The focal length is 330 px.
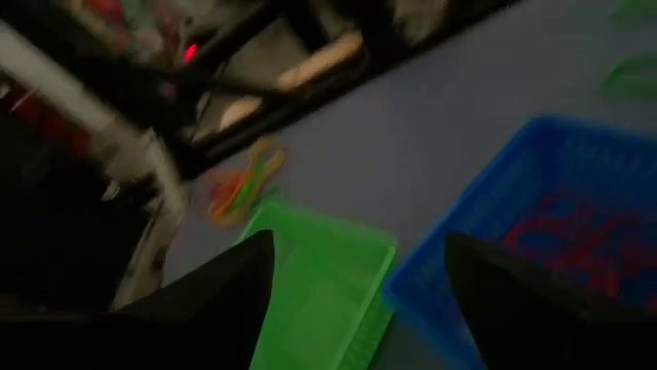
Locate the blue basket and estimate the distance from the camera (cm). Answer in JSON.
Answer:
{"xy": [543, 226], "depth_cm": 21.9}

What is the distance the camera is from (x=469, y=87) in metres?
0.345

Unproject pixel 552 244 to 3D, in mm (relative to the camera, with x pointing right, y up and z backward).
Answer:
(141, -37, -210)

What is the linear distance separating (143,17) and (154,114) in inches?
138.35

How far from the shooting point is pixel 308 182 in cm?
39.6

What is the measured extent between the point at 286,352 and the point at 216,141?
411 millimetres

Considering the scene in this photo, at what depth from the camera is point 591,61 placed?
0.284 metres

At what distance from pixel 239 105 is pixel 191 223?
27.8 centimetres

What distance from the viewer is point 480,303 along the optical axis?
8.4 centimetres

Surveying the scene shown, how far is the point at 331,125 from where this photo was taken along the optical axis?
443 mm

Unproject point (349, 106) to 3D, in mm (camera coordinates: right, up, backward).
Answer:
(25, 108, -448)

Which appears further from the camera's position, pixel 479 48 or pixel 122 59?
pixel 122 59

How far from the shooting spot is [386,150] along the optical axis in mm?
357

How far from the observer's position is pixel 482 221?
0.215 m

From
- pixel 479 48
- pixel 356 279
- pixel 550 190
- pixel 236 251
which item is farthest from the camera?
pixel 479 48

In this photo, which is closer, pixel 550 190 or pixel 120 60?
pixel 550 190

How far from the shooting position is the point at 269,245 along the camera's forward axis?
0.095 meters

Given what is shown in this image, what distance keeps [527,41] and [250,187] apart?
35.5 cm
